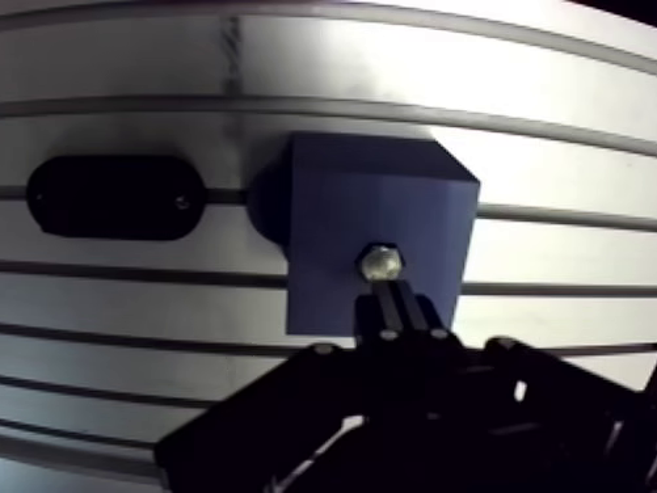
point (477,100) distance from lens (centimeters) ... 25
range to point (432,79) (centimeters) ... 24
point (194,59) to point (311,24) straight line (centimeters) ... 6
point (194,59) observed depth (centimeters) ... 23
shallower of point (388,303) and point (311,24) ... point (388,303)
